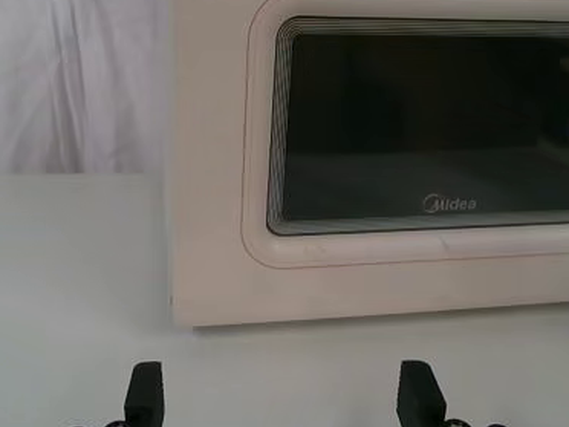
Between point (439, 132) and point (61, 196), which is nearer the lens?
Going with point (439, 132).
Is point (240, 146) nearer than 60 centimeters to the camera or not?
yes
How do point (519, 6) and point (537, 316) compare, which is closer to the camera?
Point (519, 6) is nearer.
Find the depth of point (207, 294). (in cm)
I'd say 36.4 centimeters.
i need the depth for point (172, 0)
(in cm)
Point (172, 0) sits about 28.2 centimeters away.
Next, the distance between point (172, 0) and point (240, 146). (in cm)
About 8.5 centimeters apart.
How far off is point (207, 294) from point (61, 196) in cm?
Looks like 28.1 centimeters.
